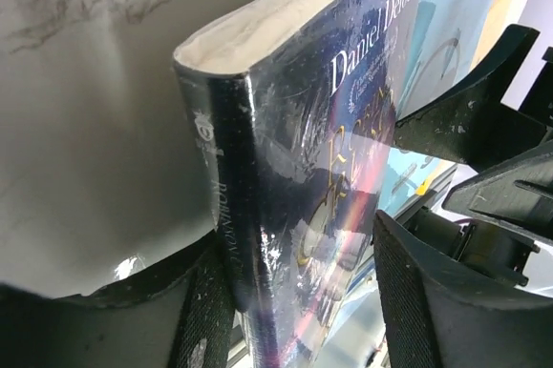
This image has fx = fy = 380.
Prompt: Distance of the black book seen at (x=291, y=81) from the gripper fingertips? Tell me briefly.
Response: It measures 79 mm.

